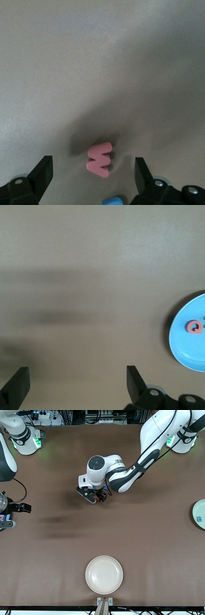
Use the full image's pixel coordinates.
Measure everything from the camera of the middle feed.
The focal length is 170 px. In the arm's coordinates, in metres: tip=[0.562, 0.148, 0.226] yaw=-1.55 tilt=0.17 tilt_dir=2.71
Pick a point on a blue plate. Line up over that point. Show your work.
Blue plate: pixel (191, 350)
Spot straight below the gripper: (91, 307)
Error right in the image ≈ 0.242 m
Error up in the image ≈ -0.106 m
Image right, in the arm's axes = (cos(yaw), sin(yaw)) = (cos(-1.55), sin(-1.55)) = (0.021, -1.000)
Image up, in the arm's axes = (-sin(yaw), cos(yaw)) = (1.000, 0.021)
Move = error right · image right + error up · image up = 0.242 · (0.021, -1.000) + (-0.106) · (1.000, 0.021) = (-0.101, -0.244) m
New position = tip + move = (0.562, 0.148) + (-0.101, -0.244) = (0.461, -0.096) m
Length of the move = √((-0.101)² + (-0.244)²) = 0.264 m
Lined up already (within 0.02 m)? 0.264 ≥ 0.02, so no
